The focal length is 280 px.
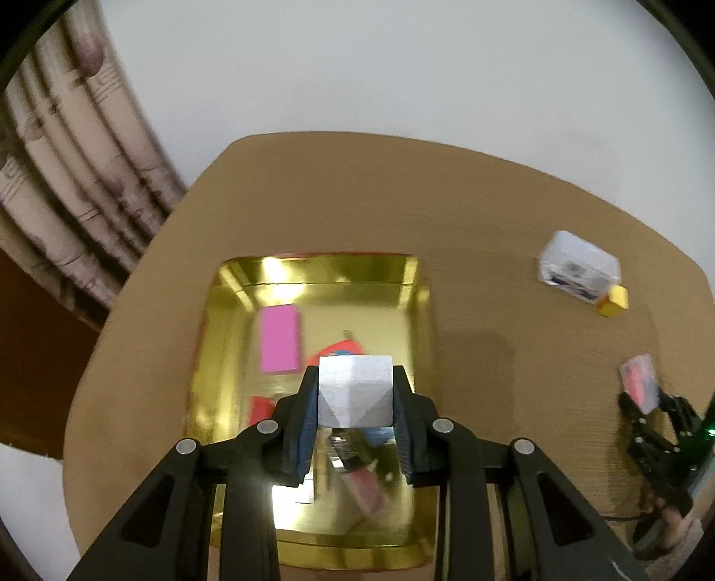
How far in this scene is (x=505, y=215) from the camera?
1.021 ft

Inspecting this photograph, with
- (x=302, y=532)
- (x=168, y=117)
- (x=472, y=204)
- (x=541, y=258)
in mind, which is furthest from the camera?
(x=168, y=117)

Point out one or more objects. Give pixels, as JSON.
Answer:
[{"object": "flat clear case", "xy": [640, 387]}]

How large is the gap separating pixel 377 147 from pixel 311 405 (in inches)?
16.49

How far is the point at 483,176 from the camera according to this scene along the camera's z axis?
0.352 meters

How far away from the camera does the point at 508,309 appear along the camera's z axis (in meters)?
0.250

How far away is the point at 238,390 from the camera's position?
0.224 meters

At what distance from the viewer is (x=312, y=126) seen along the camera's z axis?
0.455 m

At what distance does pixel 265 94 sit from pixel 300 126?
0.102 metres

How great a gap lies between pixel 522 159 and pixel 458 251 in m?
0.311

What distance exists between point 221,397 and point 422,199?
0.319 m

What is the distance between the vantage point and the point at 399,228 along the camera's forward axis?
1.007 feet

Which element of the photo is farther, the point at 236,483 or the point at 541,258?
the point at 541,258

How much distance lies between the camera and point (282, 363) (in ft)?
0.689

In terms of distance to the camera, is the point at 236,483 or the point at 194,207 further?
the point at 194,207

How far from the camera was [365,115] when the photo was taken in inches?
16.48

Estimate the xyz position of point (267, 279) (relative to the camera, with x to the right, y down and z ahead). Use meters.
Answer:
(-0.085, -0.021, 0.258)

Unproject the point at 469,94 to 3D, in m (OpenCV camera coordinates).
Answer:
(0.192, -0.343, 0.334)
